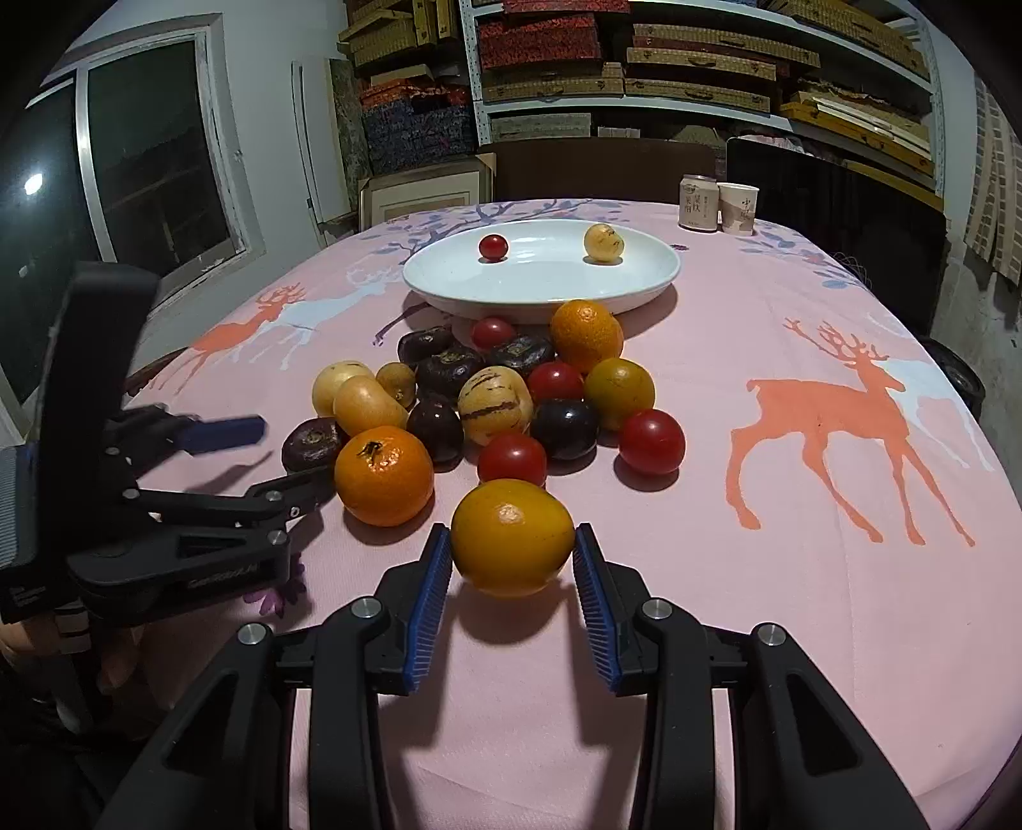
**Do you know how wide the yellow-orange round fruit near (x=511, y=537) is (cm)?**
roughly 3.6cm

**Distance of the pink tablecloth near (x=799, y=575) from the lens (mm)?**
roughly 125mm

